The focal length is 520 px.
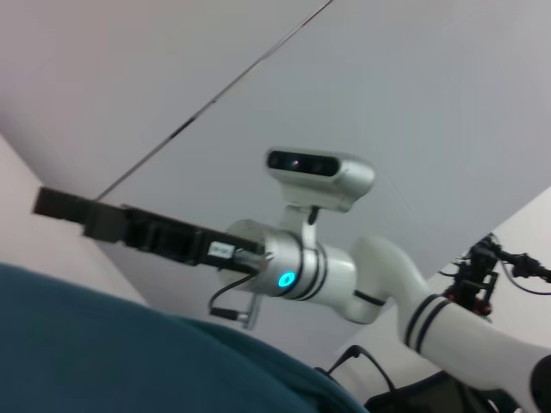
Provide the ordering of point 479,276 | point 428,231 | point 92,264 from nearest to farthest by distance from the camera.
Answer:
point 92,264 → point 428,231 → point 479,276

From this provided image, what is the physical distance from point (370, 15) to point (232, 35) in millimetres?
184

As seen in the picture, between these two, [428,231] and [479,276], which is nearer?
[428,231]

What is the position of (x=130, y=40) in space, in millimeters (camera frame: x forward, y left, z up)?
(698, 184, 226)

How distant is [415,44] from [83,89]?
44.9 centimetres

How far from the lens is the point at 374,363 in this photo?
8.313ft

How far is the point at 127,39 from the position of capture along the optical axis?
2.289 ft

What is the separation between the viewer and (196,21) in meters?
0.692

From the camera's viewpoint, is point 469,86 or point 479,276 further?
point 479,276

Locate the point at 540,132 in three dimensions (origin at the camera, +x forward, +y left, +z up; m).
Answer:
(0.740, -0.377, 0.109)

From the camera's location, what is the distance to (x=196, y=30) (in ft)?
2.277

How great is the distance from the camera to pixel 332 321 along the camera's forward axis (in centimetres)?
76.1

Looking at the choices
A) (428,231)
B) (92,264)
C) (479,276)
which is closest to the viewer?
(92,264)

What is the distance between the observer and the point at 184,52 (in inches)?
27.54

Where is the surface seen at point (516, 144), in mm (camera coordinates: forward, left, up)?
(743, -345, 92)

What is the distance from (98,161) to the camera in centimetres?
72.7

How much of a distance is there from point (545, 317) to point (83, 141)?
2.194 m

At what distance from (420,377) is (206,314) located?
2.227m

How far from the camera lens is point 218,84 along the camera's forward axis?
0.707m

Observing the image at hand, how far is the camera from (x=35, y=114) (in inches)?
28.27

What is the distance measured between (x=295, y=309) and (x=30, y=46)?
509mm

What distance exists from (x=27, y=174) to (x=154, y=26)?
0.830ft

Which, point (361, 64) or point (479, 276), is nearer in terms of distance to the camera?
point (361, 64)
